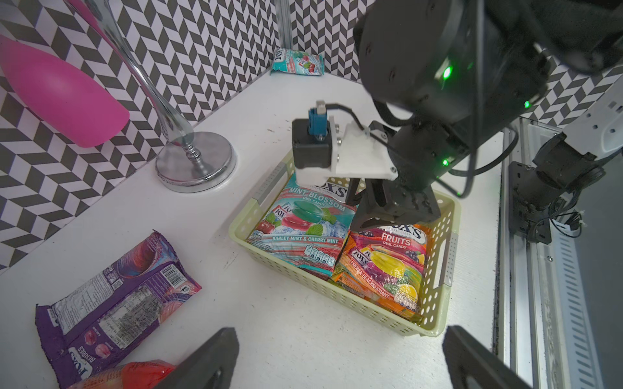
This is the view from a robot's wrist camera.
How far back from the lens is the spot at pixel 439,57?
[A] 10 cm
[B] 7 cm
A

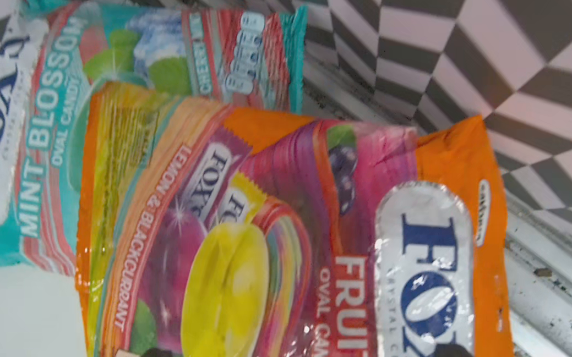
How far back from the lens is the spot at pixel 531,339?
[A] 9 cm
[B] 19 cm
B

